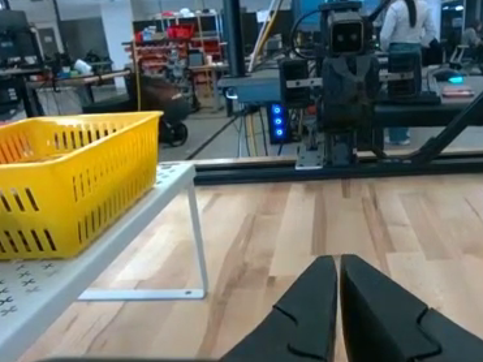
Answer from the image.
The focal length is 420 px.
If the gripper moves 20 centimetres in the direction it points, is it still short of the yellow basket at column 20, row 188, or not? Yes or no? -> no
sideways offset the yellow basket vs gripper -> left by 14.4 centimetres
